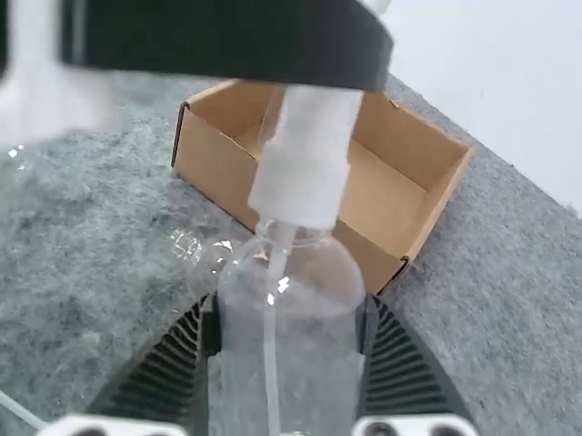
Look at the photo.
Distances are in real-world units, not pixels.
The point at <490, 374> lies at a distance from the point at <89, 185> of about 9.7 inches.
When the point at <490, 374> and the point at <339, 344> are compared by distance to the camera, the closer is the point at <339, 344>.
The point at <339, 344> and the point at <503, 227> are 9.6 inches apart.
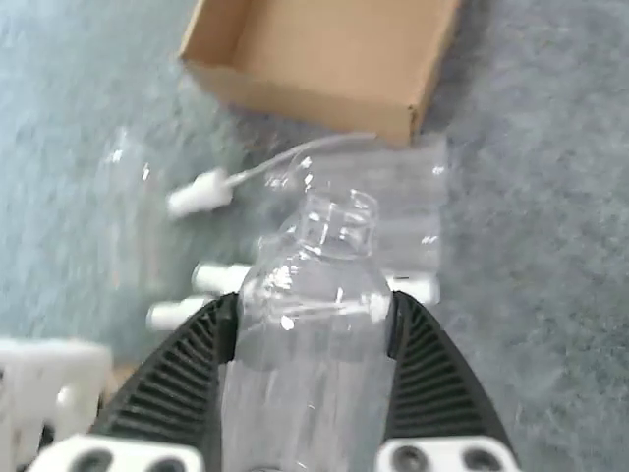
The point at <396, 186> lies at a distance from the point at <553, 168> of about 3.6 inches.
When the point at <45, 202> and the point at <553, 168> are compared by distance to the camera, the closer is the point at <553, 168>.
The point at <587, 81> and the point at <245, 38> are 9.0 inches apart.
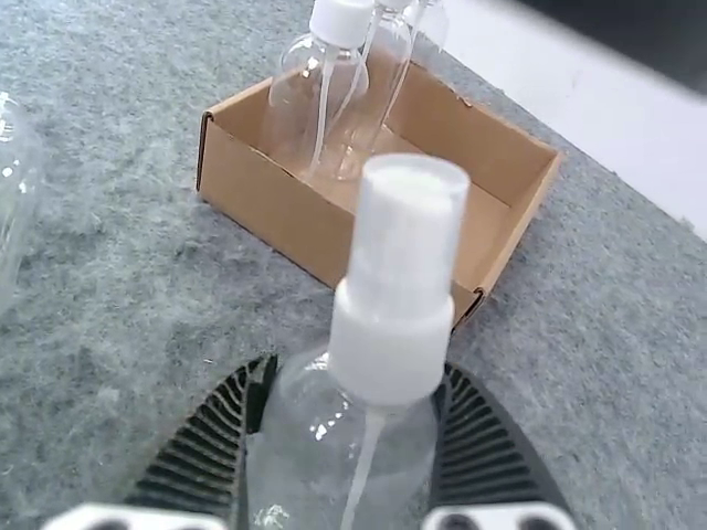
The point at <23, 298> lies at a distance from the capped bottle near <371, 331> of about 6.9 inches.
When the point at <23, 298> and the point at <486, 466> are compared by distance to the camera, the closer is the point at <486, 466>.
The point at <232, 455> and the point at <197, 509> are 0.6 inches apart.
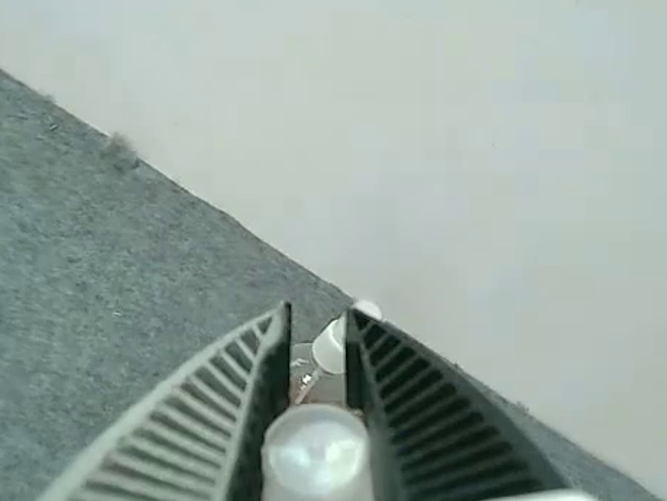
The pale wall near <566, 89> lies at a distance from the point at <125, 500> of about 14.9 inches.
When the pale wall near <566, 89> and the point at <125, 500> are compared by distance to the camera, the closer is the point at <125, 500>.
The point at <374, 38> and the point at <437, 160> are 3.7 inches apart.
